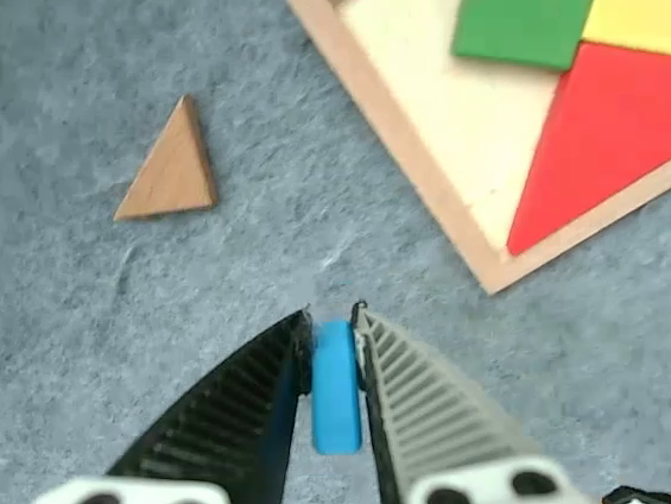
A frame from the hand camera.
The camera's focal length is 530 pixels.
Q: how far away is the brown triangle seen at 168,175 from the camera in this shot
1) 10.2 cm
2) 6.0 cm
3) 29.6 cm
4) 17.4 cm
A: 4
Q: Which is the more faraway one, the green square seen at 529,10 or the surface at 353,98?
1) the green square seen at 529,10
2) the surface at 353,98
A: 2
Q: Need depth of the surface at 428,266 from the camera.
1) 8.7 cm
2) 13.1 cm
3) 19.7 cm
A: 3
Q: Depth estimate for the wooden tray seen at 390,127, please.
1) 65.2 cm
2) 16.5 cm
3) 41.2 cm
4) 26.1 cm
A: 2
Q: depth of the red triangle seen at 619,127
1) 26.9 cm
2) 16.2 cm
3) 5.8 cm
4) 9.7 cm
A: 2
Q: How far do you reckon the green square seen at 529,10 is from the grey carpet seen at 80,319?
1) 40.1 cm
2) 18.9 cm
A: 2
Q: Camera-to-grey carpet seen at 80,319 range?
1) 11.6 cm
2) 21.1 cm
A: 2
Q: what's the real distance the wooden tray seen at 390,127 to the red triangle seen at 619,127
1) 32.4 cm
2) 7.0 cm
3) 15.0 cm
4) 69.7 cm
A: 2
